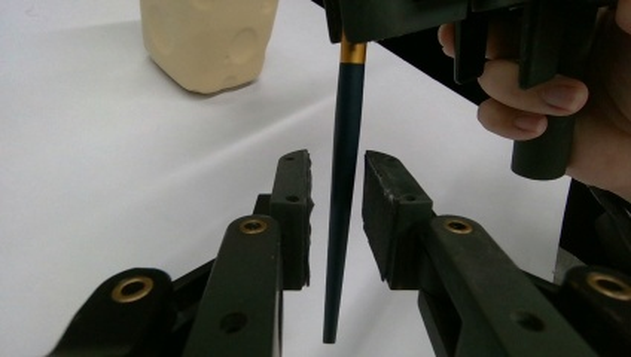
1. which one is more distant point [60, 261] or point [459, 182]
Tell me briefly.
Of point [60, 261] and point [459, 182], the more remote from the camera is point [459, 182].
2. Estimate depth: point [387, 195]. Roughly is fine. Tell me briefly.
The camera sees point [387, 195] at a depth of 8 cm.
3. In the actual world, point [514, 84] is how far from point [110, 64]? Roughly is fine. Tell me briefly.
Point [514, 84] and point [110, 64] sit about 28 cm from each other.
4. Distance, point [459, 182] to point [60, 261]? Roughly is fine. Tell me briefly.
Straight-line distance, point [459, 182] to point [60, 261]: 30 cm.
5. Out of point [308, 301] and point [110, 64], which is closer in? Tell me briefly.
Comparing how far point [308, 301] and point [110, 64] are from the camera, the nearer is point [308, 301].
